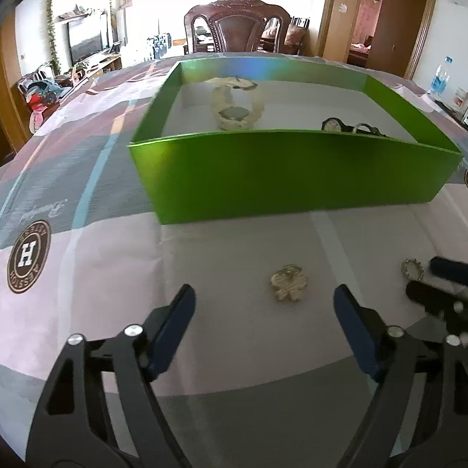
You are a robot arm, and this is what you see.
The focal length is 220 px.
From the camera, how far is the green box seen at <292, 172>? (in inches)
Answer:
5.2 inches.
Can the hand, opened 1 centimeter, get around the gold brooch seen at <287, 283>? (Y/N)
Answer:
N.
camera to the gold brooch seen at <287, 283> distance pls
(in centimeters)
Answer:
12.7 centimeters.
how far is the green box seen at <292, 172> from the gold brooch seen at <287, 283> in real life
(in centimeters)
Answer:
6.6 centimeters.
